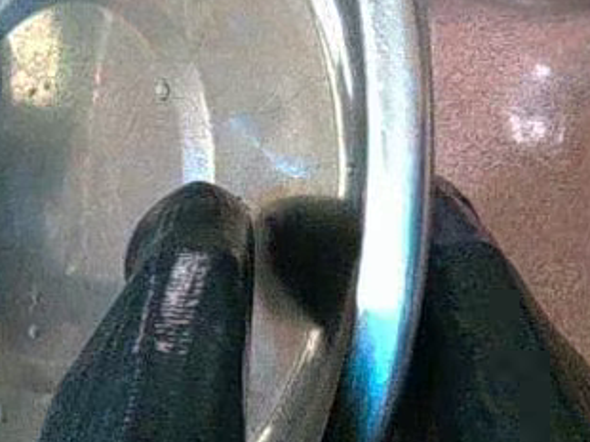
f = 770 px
(1) I'm wondering how far the spot at pixel (375,199) is from the spot at pixel (69,218). [cm]
Solution: My estimate is 9 cm.
(2) I'm wondering how far the spot at pixel (562,241) is from the spot at pixel (406,94). [cm]
Solution: My estimate is 9 cm.
(3) I'm wondering how far the spot at pixel (25,305) is from the spot at pixel (571,115). [cm]
Solution: My estimate is 12 cm.
